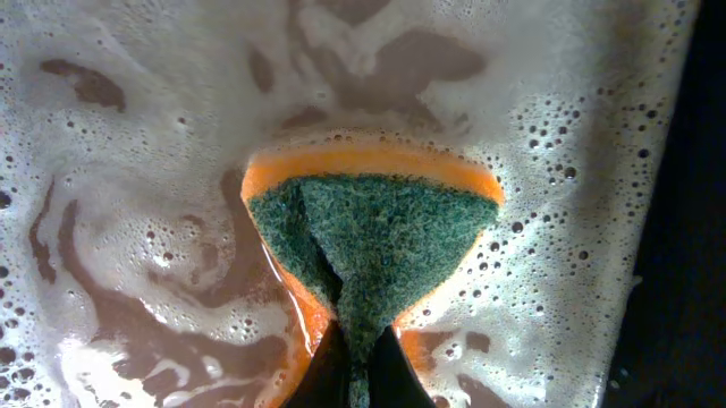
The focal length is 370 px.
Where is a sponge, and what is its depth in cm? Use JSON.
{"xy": [371, 211], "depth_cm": 8.3}
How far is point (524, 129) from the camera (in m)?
0.088
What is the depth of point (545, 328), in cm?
9.6
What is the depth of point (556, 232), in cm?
9.2
